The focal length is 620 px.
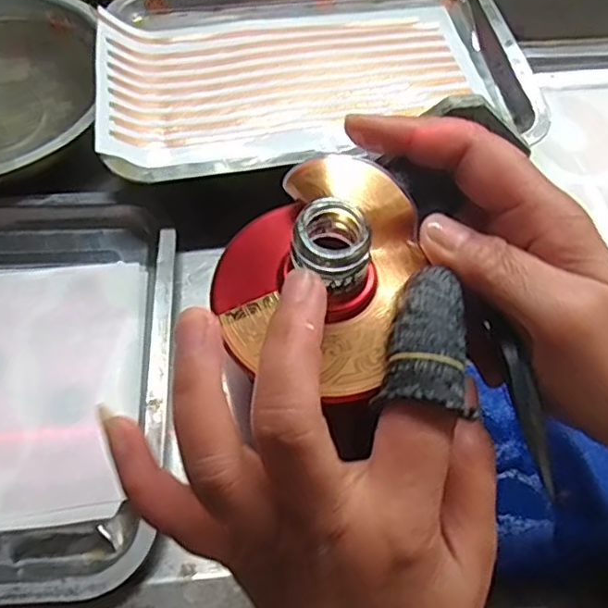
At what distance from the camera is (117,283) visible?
414 mm

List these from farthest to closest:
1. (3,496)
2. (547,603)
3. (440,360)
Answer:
(3,496), (547,603), (440,360)

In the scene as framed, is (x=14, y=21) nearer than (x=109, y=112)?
No

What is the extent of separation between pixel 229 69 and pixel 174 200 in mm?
119

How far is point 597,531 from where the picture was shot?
31.9cm

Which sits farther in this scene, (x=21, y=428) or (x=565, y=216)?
(x=21, y=428)

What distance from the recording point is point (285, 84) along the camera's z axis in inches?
17.98

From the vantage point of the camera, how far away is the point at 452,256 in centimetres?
21.5

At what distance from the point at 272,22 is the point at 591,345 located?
0.392 meters

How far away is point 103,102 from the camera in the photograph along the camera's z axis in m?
0.412

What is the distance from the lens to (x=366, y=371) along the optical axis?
20.6 cm

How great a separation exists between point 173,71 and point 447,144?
0.988 ft

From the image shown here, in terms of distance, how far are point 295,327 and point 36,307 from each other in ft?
0.929

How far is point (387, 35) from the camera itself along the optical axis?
0.488m

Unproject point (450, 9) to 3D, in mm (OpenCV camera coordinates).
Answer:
(118, -238, 499)

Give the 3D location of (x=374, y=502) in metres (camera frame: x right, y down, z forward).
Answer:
(0.021, 0.059, 0.188)

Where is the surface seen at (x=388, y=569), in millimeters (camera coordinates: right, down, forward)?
(25, 79, 189)

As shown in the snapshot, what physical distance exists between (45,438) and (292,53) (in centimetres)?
32.6

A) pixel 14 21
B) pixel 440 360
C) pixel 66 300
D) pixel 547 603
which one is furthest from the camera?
pixel 14 21

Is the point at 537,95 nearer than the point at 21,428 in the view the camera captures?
No

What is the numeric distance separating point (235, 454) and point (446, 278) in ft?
0.302

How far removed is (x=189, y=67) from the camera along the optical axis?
0.459m

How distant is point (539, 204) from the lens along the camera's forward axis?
210 mm
